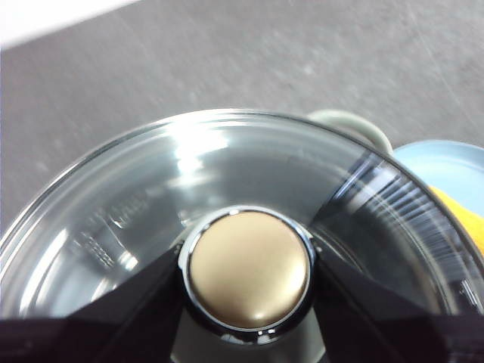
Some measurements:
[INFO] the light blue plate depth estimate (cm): 36.4
